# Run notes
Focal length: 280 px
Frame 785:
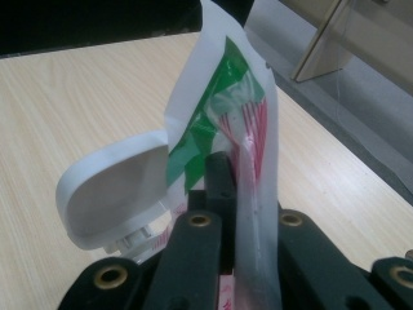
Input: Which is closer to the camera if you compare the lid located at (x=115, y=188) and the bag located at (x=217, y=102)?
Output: the bag
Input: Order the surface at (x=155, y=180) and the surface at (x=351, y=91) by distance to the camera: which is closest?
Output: the surface at (x=155, y=180)
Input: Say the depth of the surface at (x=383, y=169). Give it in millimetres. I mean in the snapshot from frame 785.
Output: ~1476 mm
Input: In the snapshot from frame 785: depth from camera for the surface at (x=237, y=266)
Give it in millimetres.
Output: ~71 mm
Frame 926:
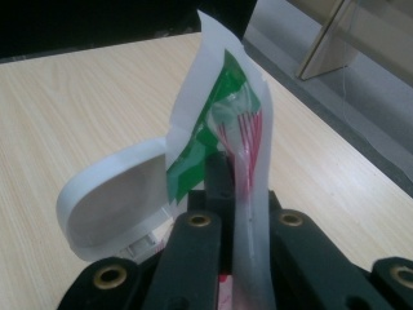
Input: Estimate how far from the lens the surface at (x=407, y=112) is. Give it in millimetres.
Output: ~1826 mm
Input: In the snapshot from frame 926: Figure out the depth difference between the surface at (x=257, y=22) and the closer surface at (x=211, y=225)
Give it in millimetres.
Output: ~1984 mm
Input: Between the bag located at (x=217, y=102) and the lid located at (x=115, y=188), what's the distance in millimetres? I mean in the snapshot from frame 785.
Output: ~70 mm
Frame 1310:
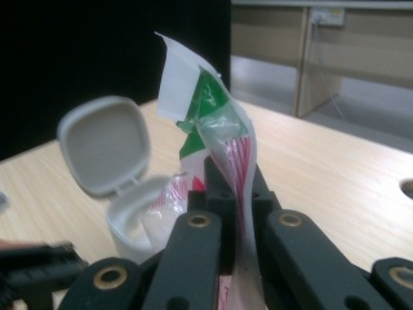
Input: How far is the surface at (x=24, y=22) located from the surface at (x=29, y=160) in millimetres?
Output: ~407 mm
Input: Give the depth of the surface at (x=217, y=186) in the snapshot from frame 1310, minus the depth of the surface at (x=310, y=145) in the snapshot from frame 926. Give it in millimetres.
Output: -351 mm
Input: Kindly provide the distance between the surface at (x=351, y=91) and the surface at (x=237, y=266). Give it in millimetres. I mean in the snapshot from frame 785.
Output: ~2103 mm
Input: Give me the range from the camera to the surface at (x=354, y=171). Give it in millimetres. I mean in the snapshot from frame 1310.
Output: ~412 mm
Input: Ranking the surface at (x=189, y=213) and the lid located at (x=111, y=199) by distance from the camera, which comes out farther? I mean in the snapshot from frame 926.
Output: the lid located at (x=111, y=199)
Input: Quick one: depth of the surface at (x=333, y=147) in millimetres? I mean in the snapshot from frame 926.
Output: ~445 mm
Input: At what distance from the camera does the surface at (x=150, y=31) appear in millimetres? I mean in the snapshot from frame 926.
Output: ~646 mm
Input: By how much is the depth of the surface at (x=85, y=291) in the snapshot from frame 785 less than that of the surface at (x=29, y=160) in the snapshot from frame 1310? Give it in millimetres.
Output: 451 mm
